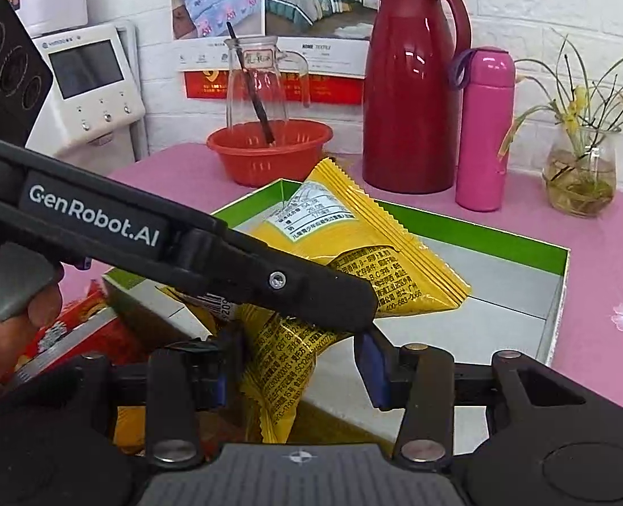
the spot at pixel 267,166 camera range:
55.9 centimetres.
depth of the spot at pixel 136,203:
8.7 centimetres.
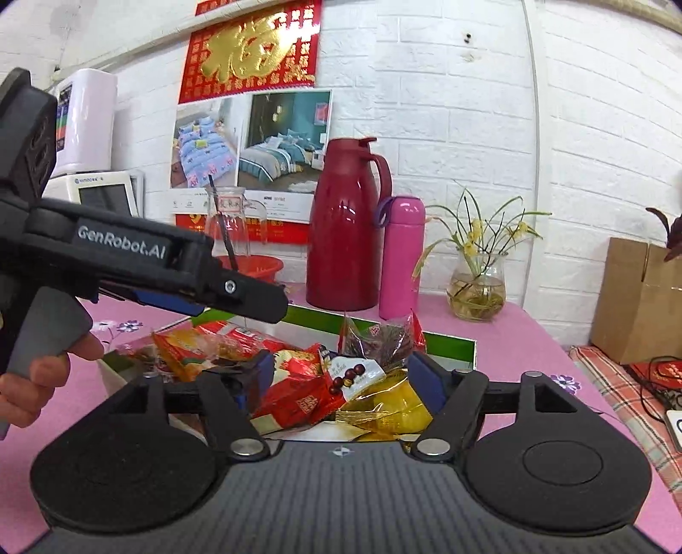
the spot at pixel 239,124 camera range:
61.6 centimetres.
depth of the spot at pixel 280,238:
66.4 centimetres.
